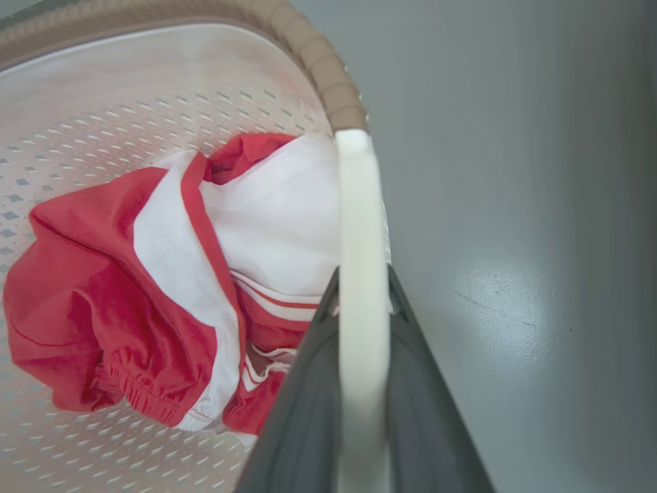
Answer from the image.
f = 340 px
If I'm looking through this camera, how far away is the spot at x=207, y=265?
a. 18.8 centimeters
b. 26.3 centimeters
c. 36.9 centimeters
a
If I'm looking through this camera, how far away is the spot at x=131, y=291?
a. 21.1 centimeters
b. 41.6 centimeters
a
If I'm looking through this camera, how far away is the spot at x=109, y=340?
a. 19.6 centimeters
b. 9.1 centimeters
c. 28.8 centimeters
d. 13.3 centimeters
a
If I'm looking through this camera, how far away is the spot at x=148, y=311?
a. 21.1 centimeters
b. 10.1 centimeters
a
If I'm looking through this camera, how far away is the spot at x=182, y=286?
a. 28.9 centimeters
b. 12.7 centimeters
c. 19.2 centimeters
c
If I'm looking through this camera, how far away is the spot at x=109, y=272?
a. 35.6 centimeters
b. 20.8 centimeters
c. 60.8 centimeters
b
